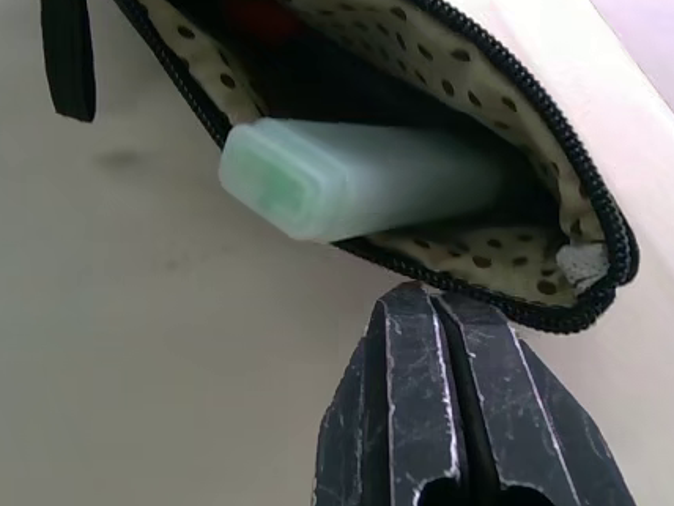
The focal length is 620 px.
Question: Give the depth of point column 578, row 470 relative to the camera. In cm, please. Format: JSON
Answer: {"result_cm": 5.9}

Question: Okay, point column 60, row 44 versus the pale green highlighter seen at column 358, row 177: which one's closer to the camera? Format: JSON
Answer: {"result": "pale green highlighter seen at column 358, row 177"}

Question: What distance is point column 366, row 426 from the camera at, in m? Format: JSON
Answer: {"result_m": 0.064}

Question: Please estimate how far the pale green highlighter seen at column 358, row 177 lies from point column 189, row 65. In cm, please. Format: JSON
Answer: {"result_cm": 5.3}

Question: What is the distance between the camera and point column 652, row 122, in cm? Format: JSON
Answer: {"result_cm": 25.2}

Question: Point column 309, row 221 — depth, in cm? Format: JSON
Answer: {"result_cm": 12.0}

